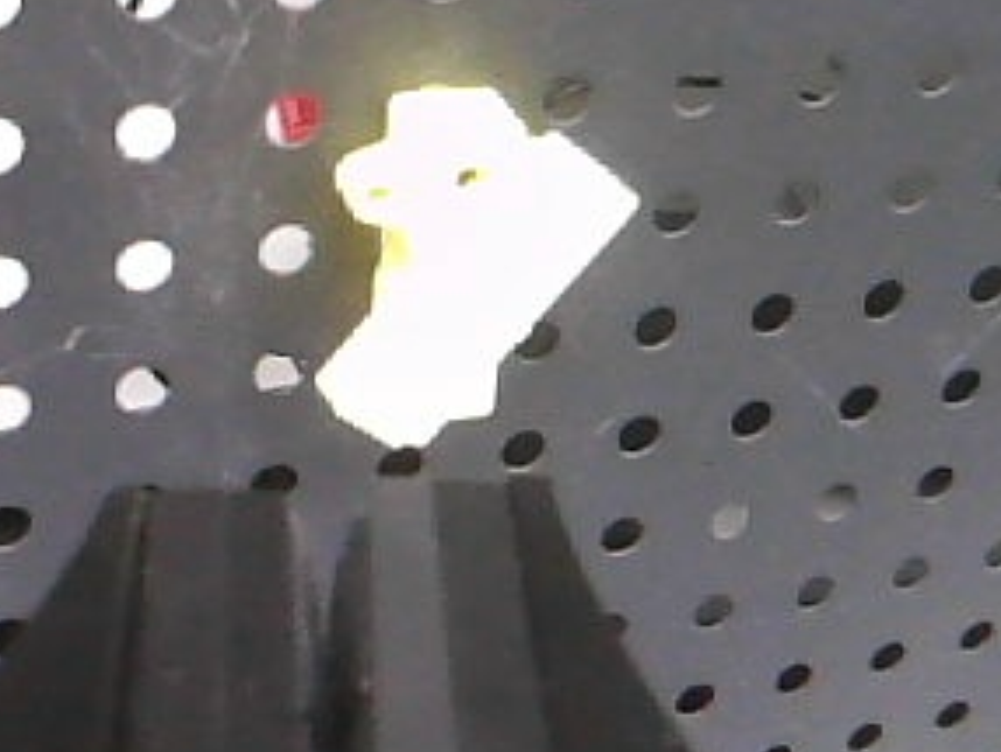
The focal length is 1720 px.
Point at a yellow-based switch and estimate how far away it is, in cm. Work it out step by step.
Pixel: (491, 211)
Endpoints: (330, 405), (527, 132)
Span in the image = √((527 - 330)² + (405 - 132)²) = 337 px
Physical span ≈ 3.6 cm
Distance from the camera = focal length · physical span / span in the image = 1720 · 3.6 / 337 = 18.4 cm
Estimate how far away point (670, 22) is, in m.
0.19
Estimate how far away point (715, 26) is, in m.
0.20
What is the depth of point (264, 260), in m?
0.19
